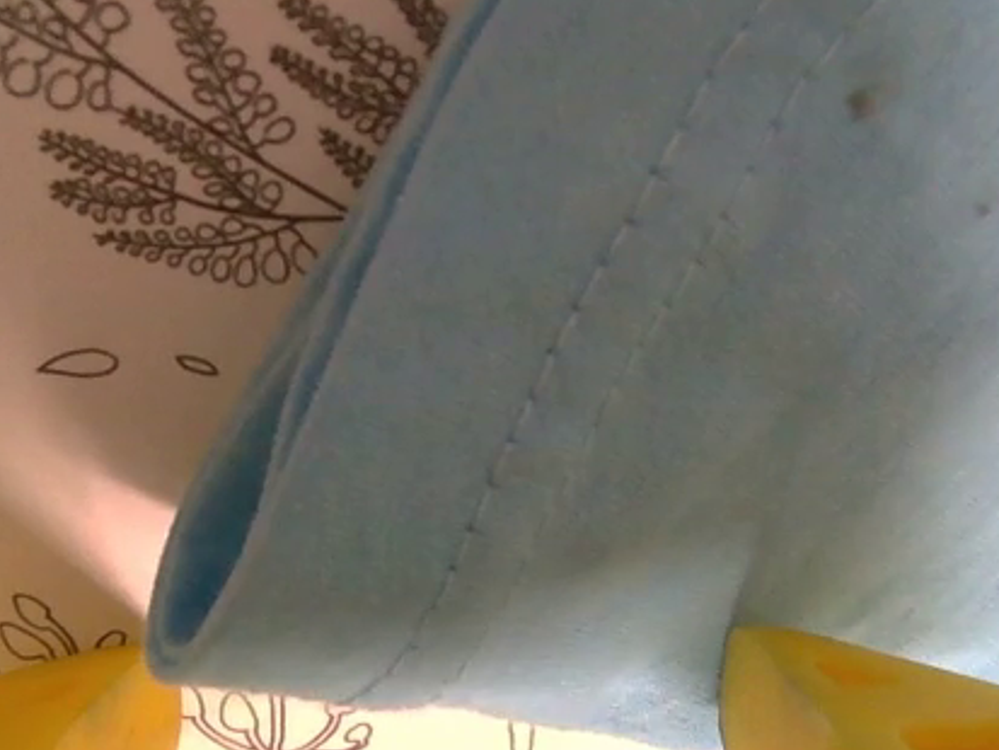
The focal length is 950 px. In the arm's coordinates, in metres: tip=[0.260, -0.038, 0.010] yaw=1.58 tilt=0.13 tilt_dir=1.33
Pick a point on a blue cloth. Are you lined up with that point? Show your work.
Blue cloth: at (751, 291)
Where the gripper would land: (441, 668)
Gap right in the image ≈ 0.022 m
Gap up in the image ≈ 0.043 m
Image right, in the arm's axes = (cos(yaw), sin(yaw)) = (cos(1.58), sin(1.58)) = (-0.009, 1.000)
Image up, in the arm's axes = (-sin(yaw), cos(yaw)) = (-1.000, -0.009)
Move = gap right × image right + gap up × image up = 0.022 × (-0.009, 1.000) + 0.043 × (-1.000, -0.009) = (-0.043, 0.022) m
New position = tip + move = (0.260, -0.038) + (-0.043, 0.022) = (0.217, -0.016) m
Length of the move = √((-0.043)² + 0.022²) = 0.048 m
Lined up (within 0.02 m)? 0.048 ≥ 0.02, so no
